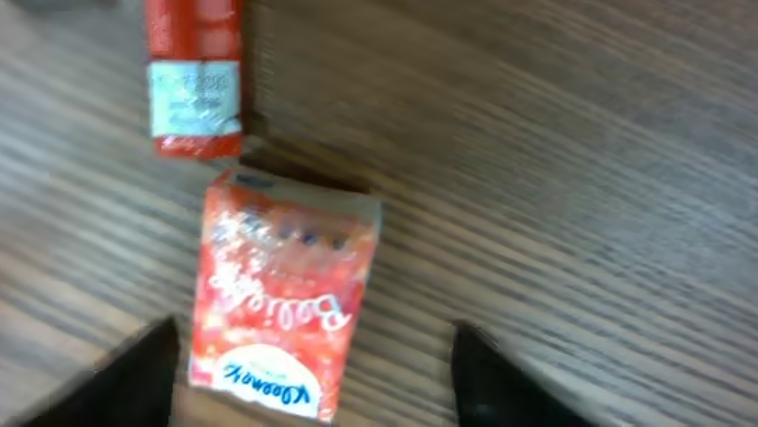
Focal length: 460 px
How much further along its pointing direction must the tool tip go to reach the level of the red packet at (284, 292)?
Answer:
3.4 centimetres
